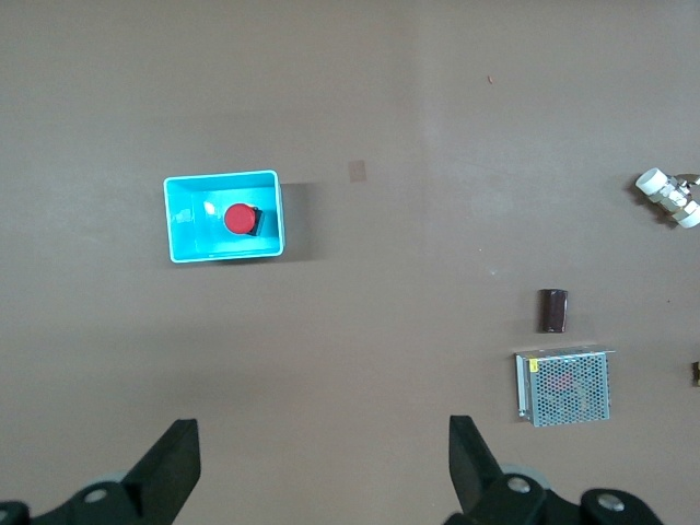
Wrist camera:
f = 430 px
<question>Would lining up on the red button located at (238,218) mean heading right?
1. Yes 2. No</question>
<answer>2.</answer>
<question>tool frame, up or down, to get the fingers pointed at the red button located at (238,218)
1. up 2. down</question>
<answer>1.</answer>
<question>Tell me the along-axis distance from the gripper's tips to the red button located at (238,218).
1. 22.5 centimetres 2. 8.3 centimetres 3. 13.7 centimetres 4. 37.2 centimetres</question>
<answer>4.</answer>
